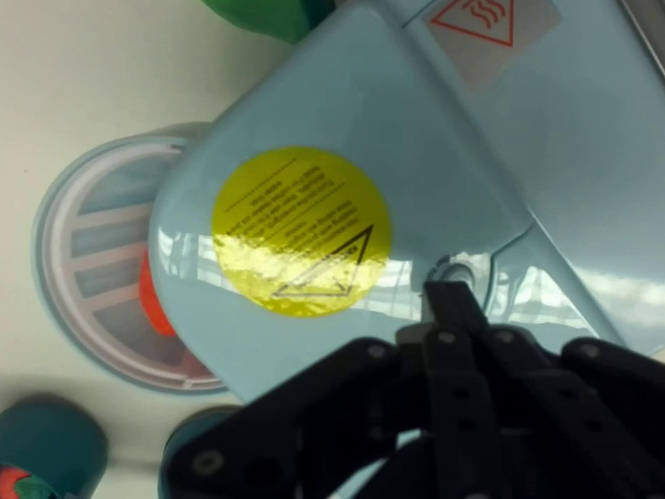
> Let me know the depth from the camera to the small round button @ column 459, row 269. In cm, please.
18.4
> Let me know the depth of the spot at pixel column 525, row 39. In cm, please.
16.2
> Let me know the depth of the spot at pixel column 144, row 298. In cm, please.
22.0
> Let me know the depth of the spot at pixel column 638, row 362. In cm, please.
11.3
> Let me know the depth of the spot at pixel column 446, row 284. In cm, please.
16.1
